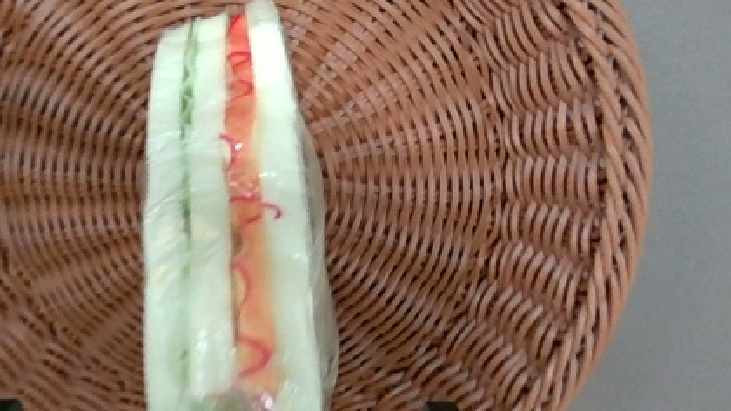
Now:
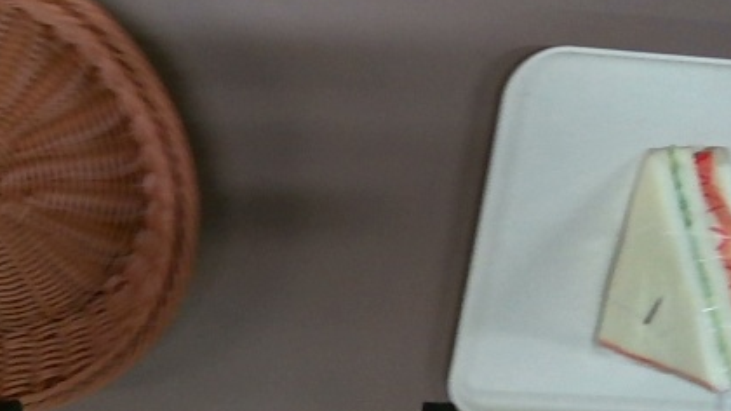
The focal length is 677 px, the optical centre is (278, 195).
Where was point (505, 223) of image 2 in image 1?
out of view
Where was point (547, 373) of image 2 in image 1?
out of view
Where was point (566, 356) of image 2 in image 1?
out of view
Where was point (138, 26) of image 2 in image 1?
hidden
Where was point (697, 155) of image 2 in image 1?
out of view
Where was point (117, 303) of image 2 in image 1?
out of view
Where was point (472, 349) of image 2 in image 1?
out of view
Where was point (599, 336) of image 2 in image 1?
out of view
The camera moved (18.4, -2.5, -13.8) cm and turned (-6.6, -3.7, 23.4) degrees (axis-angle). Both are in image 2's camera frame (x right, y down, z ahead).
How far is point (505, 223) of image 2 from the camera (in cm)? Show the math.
Match in image 1: out of view, so can't triangulate
Estimated depth ≈ 43.9 cm
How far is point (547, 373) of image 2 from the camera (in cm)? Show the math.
Match in image 1: out of view, so can't triangulate
Estimated depth ≈ 47.9 cm
